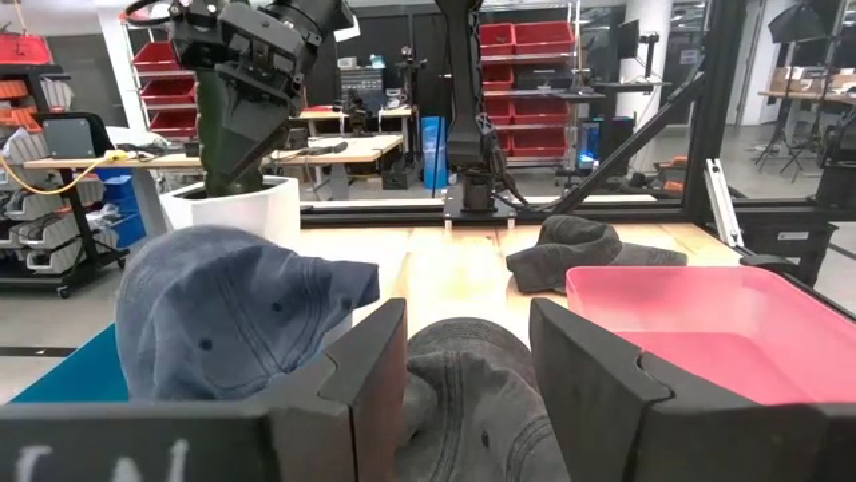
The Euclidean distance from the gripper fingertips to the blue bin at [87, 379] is 357 mm.
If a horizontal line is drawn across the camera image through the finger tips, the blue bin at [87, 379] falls below it.
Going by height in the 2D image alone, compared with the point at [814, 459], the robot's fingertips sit higher.
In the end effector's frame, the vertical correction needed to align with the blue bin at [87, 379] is 152 mm down.
